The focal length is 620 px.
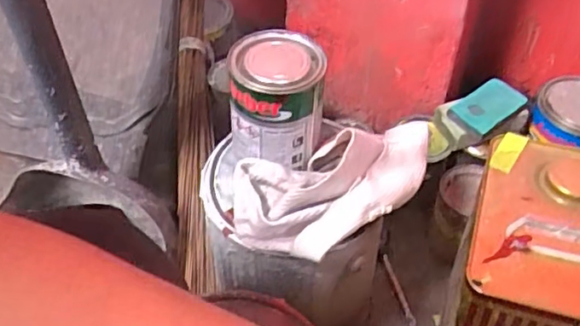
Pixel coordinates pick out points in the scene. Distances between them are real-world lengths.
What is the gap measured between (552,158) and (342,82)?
0.288m

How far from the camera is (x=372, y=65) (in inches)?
26.73

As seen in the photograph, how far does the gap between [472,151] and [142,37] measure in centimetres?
37.0

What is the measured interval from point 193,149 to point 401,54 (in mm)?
253

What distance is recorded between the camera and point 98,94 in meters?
0.703

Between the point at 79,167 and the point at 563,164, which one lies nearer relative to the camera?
the point at 563,164

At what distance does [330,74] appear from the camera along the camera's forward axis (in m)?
0.706

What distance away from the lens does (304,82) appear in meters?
0.428

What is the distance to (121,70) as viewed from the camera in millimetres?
675

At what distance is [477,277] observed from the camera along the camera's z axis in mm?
416

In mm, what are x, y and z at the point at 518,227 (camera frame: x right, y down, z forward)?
(162, 46, 439)

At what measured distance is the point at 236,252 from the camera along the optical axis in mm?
515

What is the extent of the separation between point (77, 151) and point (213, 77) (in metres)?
0.232

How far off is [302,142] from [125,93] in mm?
291

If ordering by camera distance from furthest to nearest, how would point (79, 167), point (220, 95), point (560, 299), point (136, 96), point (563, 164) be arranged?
point (220, 95) > point (136, 96) > point (79, 167) > point (563, 164) > point (560, 299)

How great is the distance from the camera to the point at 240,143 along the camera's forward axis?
1.574 ft

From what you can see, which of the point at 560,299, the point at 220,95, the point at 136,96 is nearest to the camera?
the point at 560,299

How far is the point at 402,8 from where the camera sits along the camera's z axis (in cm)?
61.6

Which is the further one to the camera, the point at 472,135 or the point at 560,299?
the point at 472,135

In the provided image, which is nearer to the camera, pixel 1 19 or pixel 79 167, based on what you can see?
pixel 79 167

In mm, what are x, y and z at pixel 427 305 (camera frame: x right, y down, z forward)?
(147, 152, 662)

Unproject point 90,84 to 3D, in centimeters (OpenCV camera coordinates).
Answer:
(-22.6, -8.9, 70.2)

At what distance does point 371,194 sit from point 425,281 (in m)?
0.259
